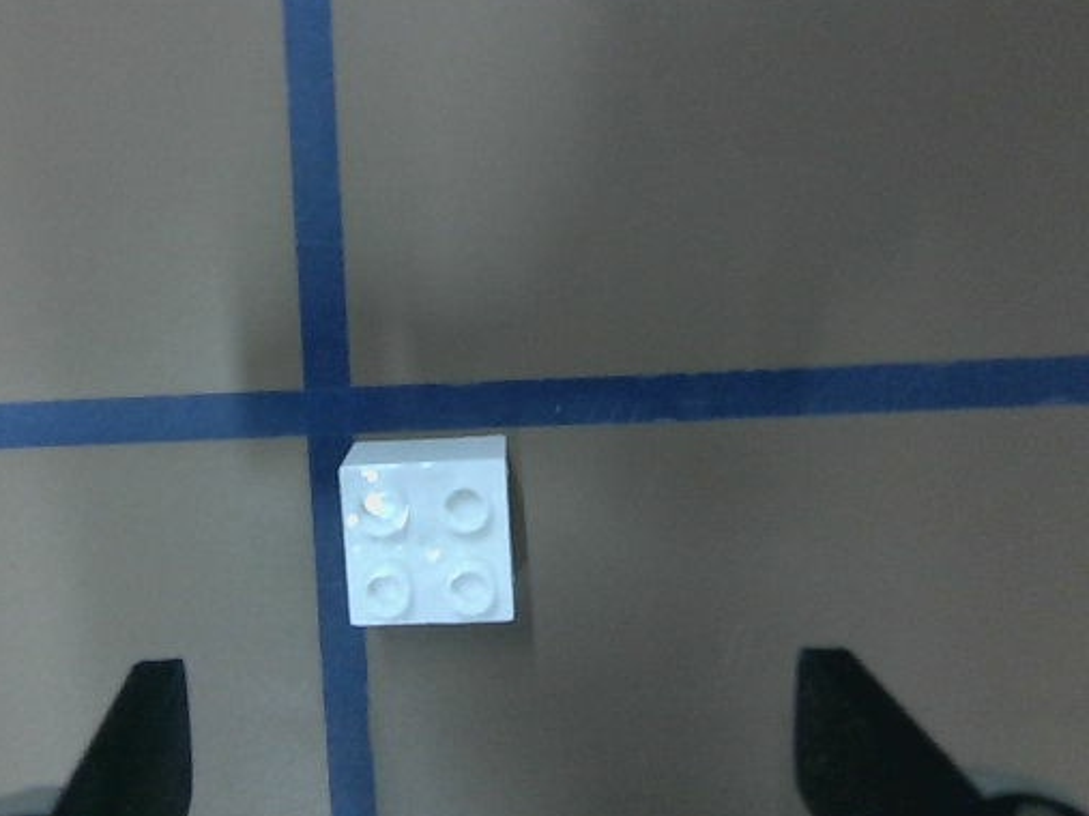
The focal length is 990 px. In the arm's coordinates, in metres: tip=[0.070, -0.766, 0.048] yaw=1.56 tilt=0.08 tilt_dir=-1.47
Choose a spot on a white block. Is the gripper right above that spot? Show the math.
White block: at (424, 503)
Going straight down, the gripper lands at: (485, 614)
Offset right in the picture ~ -0.011 m
Offset up in the picture ~ 0.020 m
Picture right, in the arm's axes = (cos(yaw), sin(yaw)) = (cos(1.56), sin(1.56)) = (0.011, 1.000)
Picture up, in the arm's axes = (-sin(yaw), cos(yaw)) = (-1.000, 0.011)
Move = offset right * picture right + offset up * picture up = -0.011 * (0.011, 1.000) + 0.020 * (-1.000, 0.011) = (-0.020, -0.011) m
Goal = tip + move = (0.070, -0.766) + (-0.020, -0.011) = (0.050, -0.777) m
Length of the move = sqrt((-0.020)**2 + (-0.011)**2) = 0.023 m
Lined up (within 0.02 m)? 0.023 >= 0.02, so no
